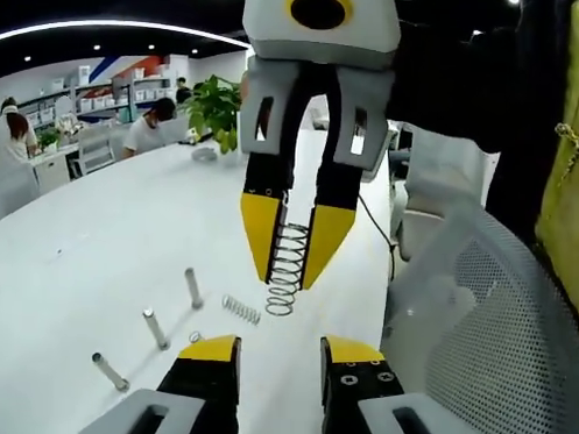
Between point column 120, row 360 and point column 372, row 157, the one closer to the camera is point column 372, row 157.
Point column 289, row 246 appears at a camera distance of 0.13 meters.
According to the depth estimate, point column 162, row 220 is 0.49 meters from the camera.
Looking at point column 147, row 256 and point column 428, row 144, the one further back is point column 428, row 144.
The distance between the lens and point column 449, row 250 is 0.25 meters.
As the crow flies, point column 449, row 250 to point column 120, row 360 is 0.40 meters.
